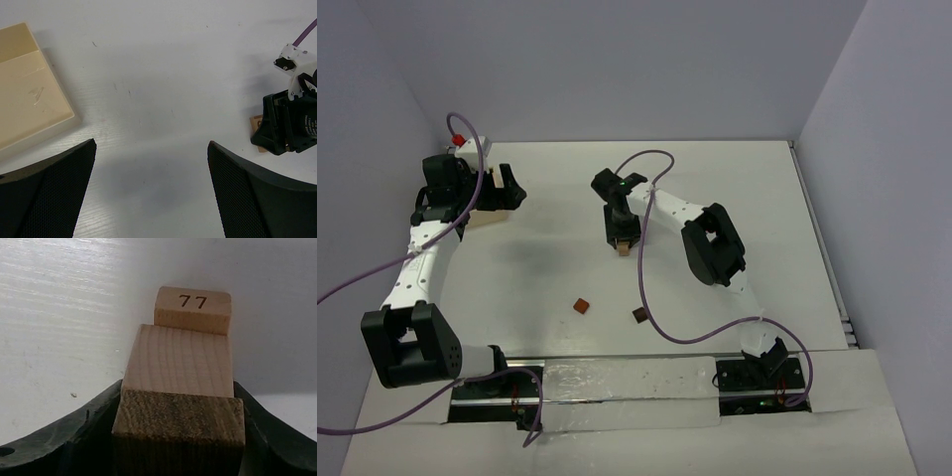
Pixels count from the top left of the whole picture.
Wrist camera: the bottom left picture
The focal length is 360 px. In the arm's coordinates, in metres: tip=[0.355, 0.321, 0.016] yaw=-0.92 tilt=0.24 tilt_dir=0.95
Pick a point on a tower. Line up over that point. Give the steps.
Tower: at (180, 429)
Spot straight below the gripper: (178, 386)
Gap right in the image ≈ 0.007 m
Gap up in the image ≈ 0.035 m, after correcting for the viewing angle (in raw pixels, the point is below the landing spot)
Image right, in the arm's axes = (cos(yaw), sin(yaw)) = (cos(-0.92), sin(-0.92)) = (0.606, -0.796)
Image up, in the arm's axes = (-sin(yaw), cos(yaw)) = (0.796, 0.606)
Move = gap right * image right + gap up * image up = 0.007 * (0.606, -0.796) + 0.035 * (0.796, 0.606) = (0.032, 0.016) m
Target = tip + move = (0.355, 0.321) + (0.032, 0.016) = (0.387, 0.337) m
Distance to move = sqrt(0.032^2 + 0.016^2) = 0.036 m
Already lined up (within 0.02 m)? 0.036 >= 0.02, so no
